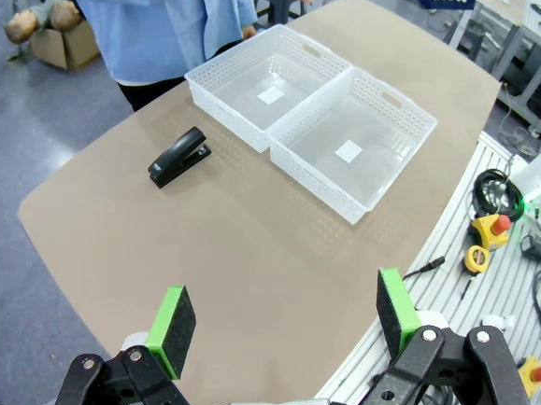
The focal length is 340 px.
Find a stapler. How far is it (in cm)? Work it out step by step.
Location: (178, 157)
Opposite edges: (149, 177), (205, 138)
Span in the image = sqrt((205 - 149)^2 + (177 - 138)^2) = 68 px
Real span: about 11.7 cm
Distance = focal length * real span / span in the image = 340 * 11.7 / 68 = 58.5 cm
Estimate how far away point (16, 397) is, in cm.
101.9
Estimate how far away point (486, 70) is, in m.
2.40
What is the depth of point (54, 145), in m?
1.74
